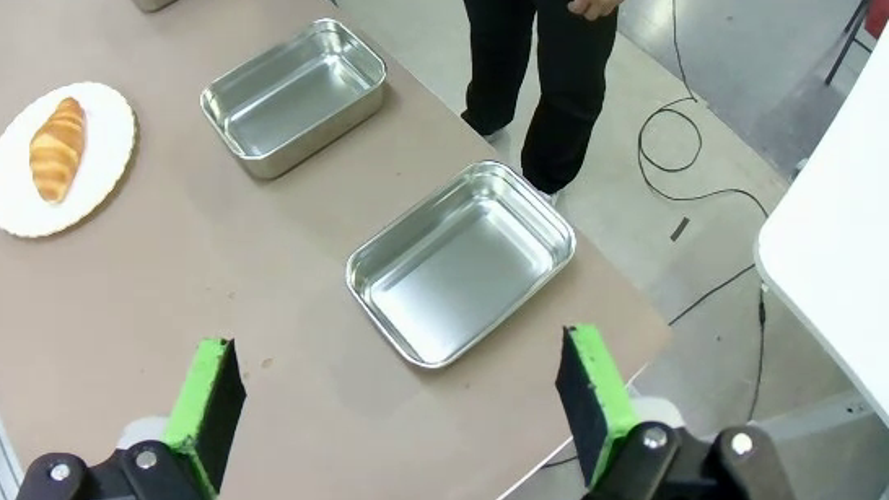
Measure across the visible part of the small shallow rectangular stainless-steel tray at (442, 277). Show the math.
Actual span ≈ 13.1 cm
Opposite edges: (419, 206), (506, 317)
Span in the image = √((506 - 419)² + (317 - 206)²) = 141 px
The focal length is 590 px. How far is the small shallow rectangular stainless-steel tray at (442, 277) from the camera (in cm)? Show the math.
Distance from the camera = focal length · actual span / span in the image = 590 · 13.1 / 141 = 54.8 cm
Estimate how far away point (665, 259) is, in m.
1.427
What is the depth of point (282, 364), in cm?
51.6
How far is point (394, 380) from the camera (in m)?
0.499
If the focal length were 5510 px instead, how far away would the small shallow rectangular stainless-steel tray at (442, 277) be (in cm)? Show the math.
Distance from the camera = focal length · actual span / span in the image = 5510 · 13.1 / 141 = 511.9 cm
